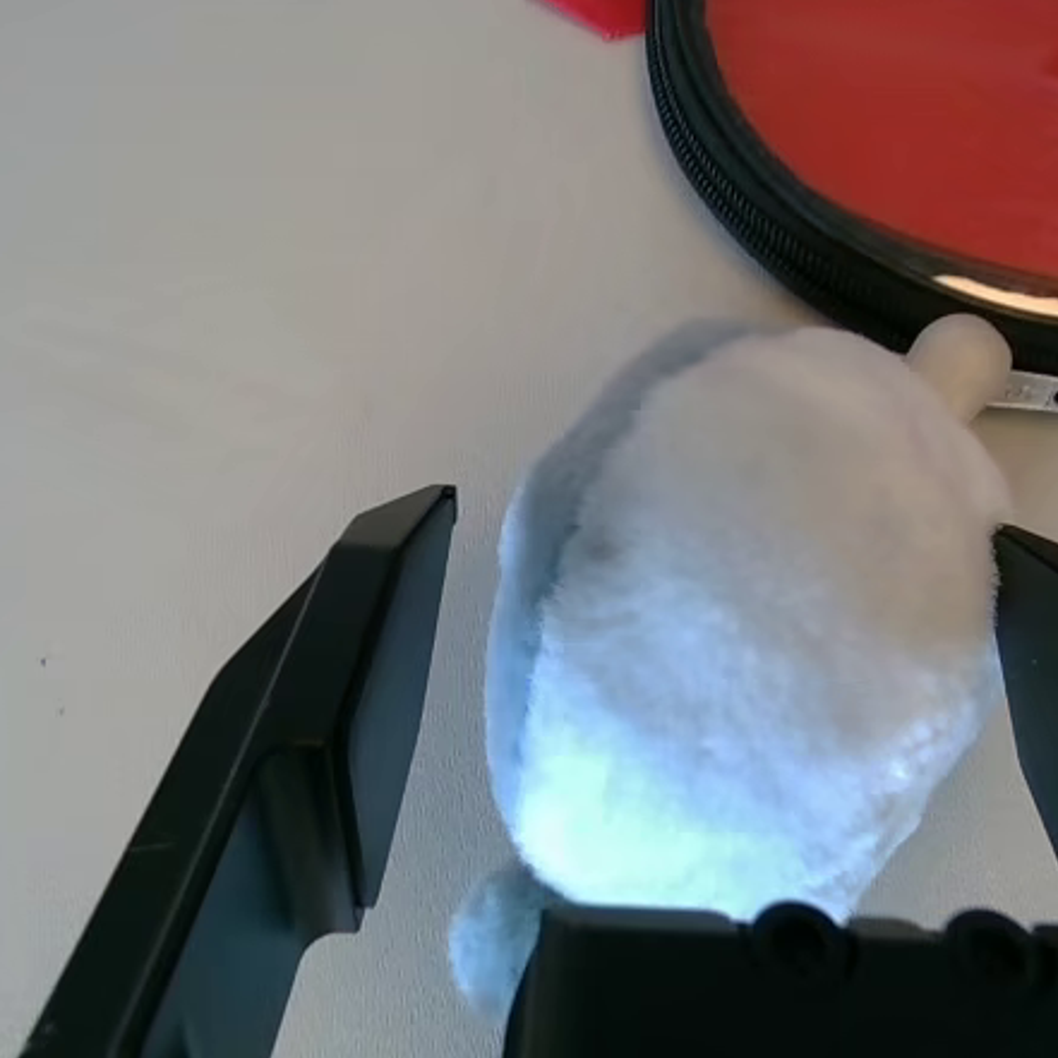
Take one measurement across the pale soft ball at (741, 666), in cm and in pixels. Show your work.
True size ≈ 6.6 cm
Edges: (488, 654), (998, 680)
Size in the image = √((998 - 488)² + (680 - 654)²) = 511 px
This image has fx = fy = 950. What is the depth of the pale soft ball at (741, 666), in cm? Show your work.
Depth = focal length · true size / size in the image = 950 · 6.6 / 511 = 12.3 cm
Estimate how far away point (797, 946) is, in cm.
6.1
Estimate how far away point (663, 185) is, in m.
0.201
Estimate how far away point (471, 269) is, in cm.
19.9
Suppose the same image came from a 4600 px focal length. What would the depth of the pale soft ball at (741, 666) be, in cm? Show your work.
Depth = focal length · true size / size in the image = 4600 · 6.6 / 511 = 59.4 cm
